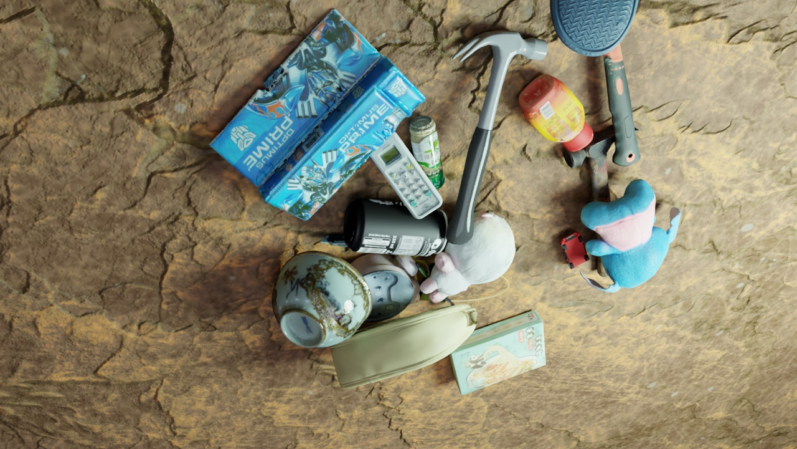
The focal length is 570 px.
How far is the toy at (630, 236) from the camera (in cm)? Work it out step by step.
Edges: (633, 180), (633, 287)
Actual size across the line of sight ≈ 18.4 cm
Size in pixels = 287 - 180 = 107 px
Depth = focal length × actual size / size in pixels = 570 × 18.4 / 107 = 98.0 cm
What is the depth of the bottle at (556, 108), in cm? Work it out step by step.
Edges: (527, 84), (588, 144)
Actual size across the line of sight ≈ 12.6 cm
Size in pixels = √((588 - 527)² + (144 - 84)²) = 86 px
Depth = focal length × actual size / size in pixels = 570 × 12.6 / 86 = 83.5 cm
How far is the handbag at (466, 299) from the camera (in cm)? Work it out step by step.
Edges: (420, 299), (508, 279)
Actual size across the line of sight ≈ 16.5 cm
Size in pixels = √((508 - 420)² + (299 - 279)²) = 90 px
Depth = focal length × actual size / size in pixels = 570 × 16.5 / 90 = 104.5 cm
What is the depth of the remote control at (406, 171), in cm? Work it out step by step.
Edges: (383, 144), (431, 212)
Actual size across the line of sight ≈ 12.1 cm
Size in pixels = √((431 - 383)² + (212 - 144)²) = 83 px
Depth = focal length × actual size / size in pixels = 570 × 12.1 / 83 = 83.1 cm
